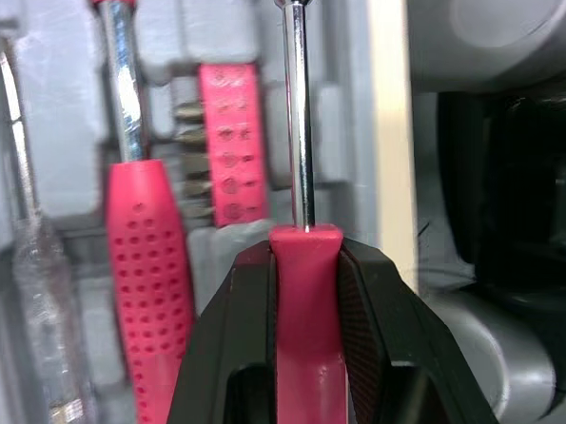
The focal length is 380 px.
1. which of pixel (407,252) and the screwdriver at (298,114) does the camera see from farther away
pixel (407,252)
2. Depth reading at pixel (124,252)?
10.8 cm
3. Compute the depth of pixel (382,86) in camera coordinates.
12.7 cm
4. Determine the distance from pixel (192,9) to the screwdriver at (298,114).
4.5 cm
